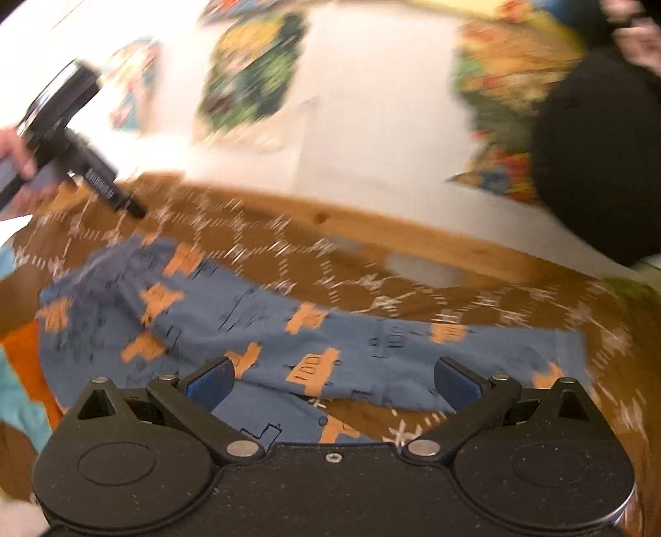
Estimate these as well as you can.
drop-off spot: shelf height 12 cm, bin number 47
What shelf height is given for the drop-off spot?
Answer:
12 cm
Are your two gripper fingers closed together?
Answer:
No, there is a wide gap between them.
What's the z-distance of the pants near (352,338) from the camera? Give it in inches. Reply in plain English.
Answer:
It's roughly 15.1in from the lens.
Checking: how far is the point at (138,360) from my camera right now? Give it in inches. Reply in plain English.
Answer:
Its depth is about 12.2in.
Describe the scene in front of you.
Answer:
A blue garment with orange animal shapes lies across a brown patterned cloth, just beyond my open black gripper. Behind it are a wooden rail and a pale wall with colorful pictures on it. Part of a hand holding a dark device shows at the left, and a large dark rounded shape is at the upper right.
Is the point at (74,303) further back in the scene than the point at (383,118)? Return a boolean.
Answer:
false
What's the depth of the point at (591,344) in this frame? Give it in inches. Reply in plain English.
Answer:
Somewhere near 10.8in.
